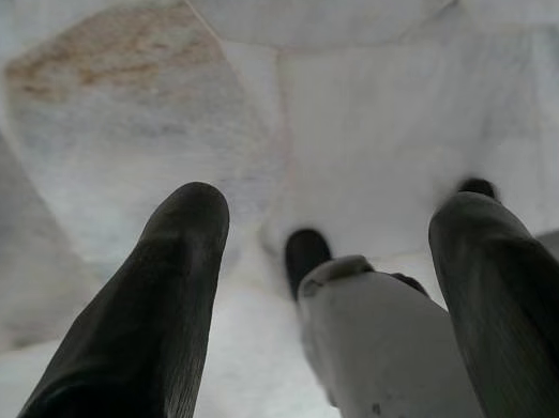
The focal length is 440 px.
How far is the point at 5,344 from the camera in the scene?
0.633 meters

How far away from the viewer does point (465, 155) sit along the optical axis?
0.641 meters

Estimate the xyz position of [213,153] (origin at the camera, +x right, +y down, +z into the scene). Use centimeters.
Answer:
(-9.3, -7.9, 62.3)

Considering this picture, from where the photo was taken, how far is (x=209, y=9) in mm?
605

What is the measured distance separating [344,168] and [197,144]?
0.213 m

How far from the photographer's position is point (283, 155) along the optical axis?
627 mm

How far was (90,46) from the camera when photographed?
606mm

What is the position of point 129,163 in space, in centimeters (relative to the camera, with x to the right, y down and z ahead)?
(-21.0, -6.4, 62.1)

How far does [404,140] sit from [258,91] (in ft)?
0.734

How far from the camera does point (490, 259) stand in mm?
73

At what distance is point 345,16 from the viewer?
61.4cm

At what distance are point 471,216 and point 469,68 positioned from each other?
0.630 meters

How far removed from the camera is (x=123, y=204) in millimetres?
625

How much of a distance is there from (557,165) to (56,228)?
0.748m

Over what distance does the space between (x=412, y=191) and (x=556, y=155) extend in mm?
236

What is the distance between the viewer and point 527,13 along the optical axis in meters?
0.626

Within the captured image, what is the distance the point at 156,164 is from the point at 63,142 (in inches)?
5.14

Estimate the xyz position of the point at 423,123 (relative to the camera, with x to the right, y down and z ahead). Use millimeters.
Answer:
(213, -126, 633)
